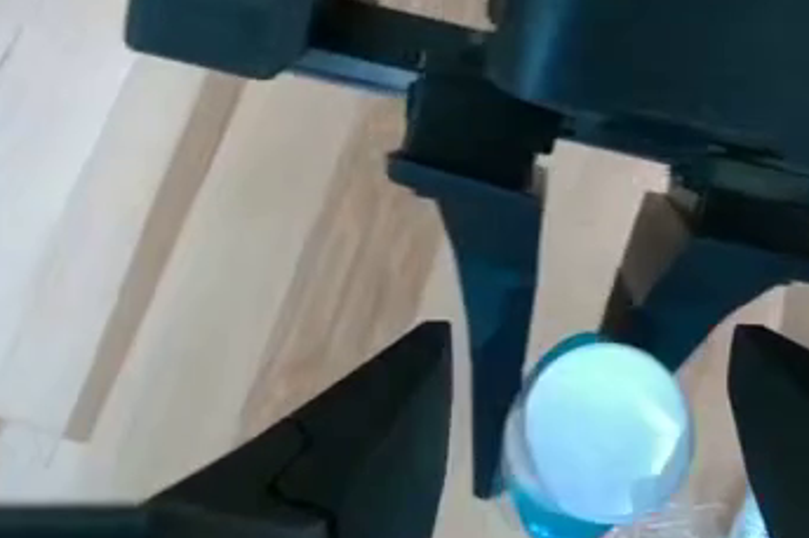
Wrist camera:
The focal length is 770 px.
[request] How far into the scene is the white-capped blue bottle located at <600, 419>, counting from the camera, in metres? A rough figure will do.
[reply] Around 0.10 m
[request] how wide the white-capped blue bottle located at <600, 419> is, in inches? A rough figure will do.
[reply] Around 1 in
